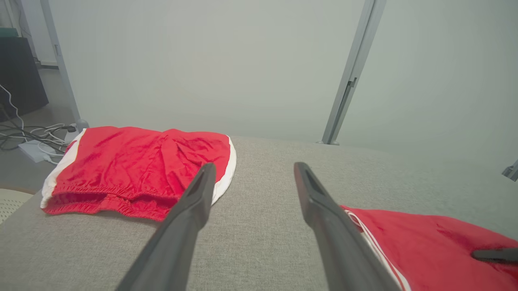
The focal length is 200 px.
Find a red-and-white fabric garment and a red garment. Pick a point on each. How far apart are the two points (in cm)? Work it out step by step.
Red-and-white fabric garment: pixel (124, 172), depth ≈ 29.8 cm
Red garment: pixel (423, 245), depth ≈ 22.7 cm
Difference in the image plane ≈ 40.9 cm
Depth difference = 29.8 - 22.7 = 7.1 cm
Distance = sqrt(difference in the image plane^2 + depth difference^2) = sqrt(40.9^2 + 7.1^2) = 41.5 cm
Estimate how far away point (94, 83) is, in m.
0.660
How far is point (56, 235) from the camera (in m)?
0.216
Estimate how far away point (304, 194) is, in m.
0.085
